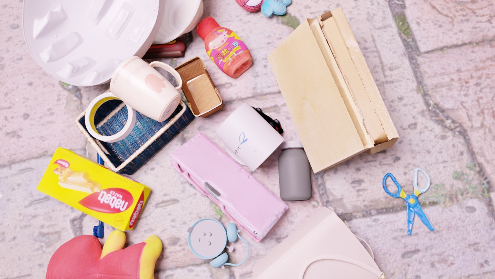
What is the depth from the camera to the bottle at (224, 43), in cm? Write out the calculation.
Edge pixels: (201, 21), (245, 71)
True size across the view ≈ 13.9 cm
Size in pixels = √((245 - 201)² + (71 - 21)²) = 67 px
Focal length ≈ 350 px
Distance = focal length × true size / size in pixels = 350 × 13.9 / 67 = 72.6 cm
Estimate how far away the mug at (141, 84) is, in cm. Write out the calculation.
Edge pixels: (116, 68), (179, 103)
True size across the view ≈ 13.1 cm
Size in pixels = √((179 - 116)² + (103 - 68)²) = 72 px
Distance = focal length × true size / size in pixels = 350 × 13.1 / 72 = 63.7 cm
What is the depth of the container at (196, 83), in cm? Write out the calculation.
Edge pixels: (184, 62), (212, 114)
True size across the view ≈ 11.8 cm
Size in pixels = √((212 - 184)² + (114 - 62)²) = 59 px
Distance = focal length × true size / size in pixels = 350 × 11.8 / 59 = 70.0 cm
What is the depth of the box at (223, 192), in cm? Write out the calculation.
Edge pixels: (180, 146), (272, 227)
True size across the view ≈ 23.0 cm
Size in pixels = √((272 - 180)² + (227 - 146)²) = 123 px
Distance = focal length × true size / size in pixels = 350 × 23.0 / 123 = 65.4 cm
